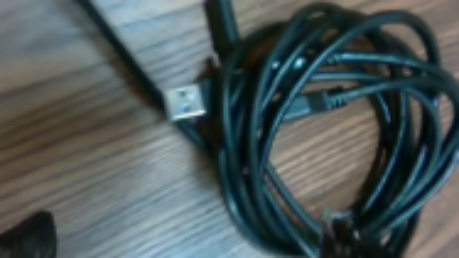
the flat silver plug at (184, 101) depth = 5.2 inches
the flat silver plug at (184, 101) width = 0.6 inches
